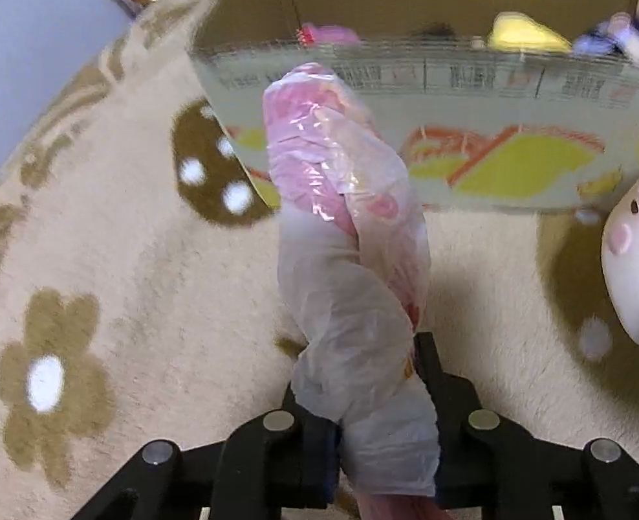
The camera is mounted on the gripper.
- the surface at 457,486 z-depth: 2.6 inches
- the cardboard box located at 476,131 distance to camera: 5.5 inches
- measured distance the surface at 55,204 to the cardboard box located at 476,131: 11.4 inches
